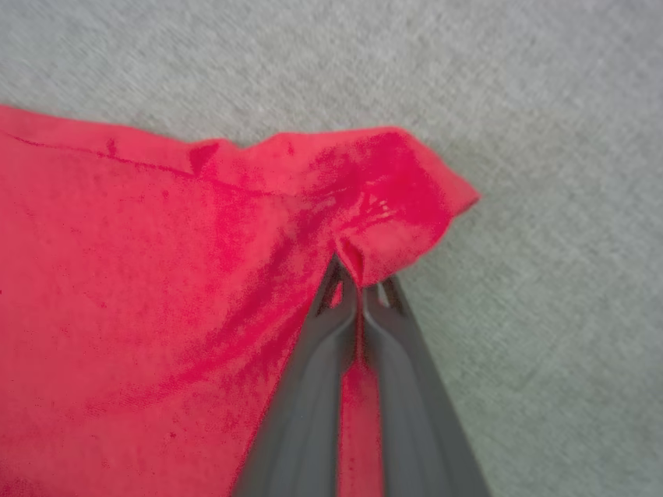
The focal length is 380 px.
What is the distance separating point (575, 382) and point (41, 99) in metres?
0.18

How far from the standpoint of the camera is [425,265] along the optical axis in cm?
11.2

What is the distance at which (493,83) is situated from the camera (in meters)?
0.11

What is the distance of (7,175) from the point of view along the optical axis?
0.380 feet

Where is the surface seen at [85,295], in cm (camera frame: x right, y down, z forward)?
(-7.3, 1.4, 11.7)

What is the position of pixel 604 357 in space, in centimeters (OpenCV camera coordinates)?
(8.4, 3.4, 11.3)

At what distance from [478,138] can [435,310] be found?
5.3 cm

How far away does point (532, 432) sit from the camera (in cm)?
11.5

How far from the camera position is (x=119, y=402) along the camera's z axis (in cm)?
11.8

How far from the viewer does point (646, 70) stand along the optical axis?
10.9cm

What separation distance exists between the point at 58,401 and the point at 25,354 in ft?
0.06

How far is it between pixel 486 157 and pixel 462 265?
0.03 meters

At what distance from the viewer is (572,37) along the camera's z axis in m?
0.11

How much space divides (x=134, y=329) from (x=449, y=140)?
0.357 feet

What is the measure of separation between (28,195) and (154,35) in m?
0.06

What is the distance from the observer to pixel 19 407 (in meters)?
0.12

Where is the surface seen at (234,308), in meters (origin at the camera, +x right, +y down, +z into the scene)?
(-0.028, 0.017, 0.113)

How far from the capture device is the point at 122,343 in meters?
0.12
